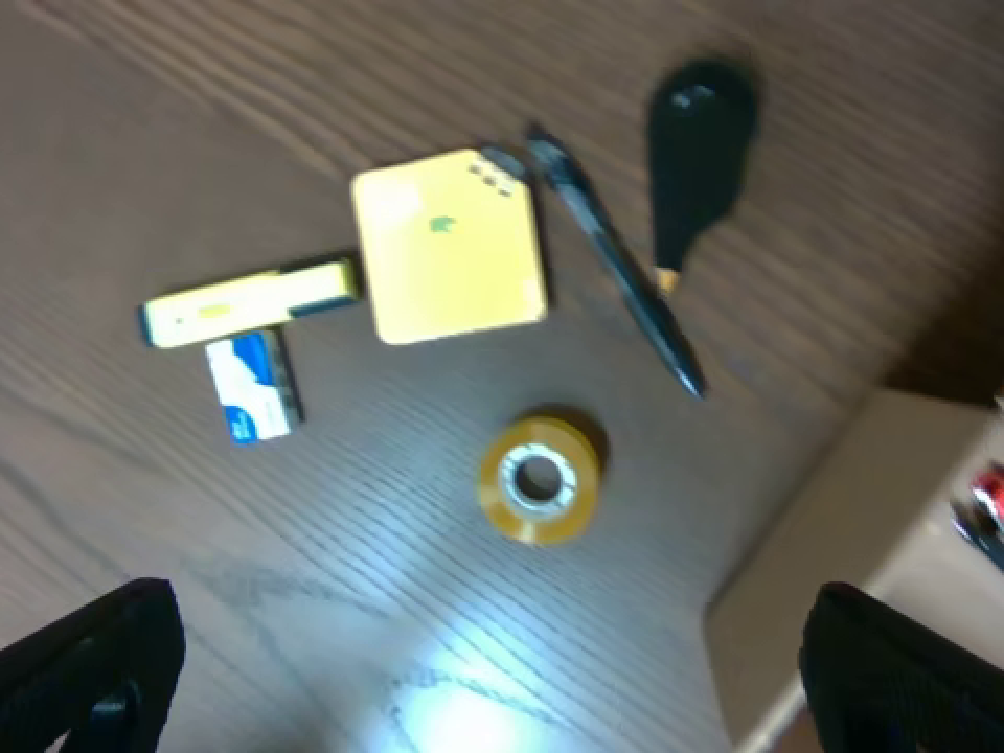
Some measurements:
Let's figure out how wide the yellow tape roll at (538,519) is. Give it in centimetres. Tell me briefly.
The yellow tape roll at (538,519): about 5.2 cm.
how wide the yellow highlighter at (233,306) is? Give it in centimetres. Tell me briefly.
I'd put it at 2.5 cm.
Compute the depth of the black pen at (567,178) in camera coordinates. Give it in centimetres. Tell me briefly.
The camera is 30.1 cm from the black pen at (567,178).
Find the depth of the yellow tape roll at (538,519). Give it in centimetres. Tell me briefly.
Somewhere near 30.8 cm.
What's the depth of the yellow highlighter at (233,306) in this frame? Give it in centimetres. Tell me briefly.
I'd say 33.2 cm.
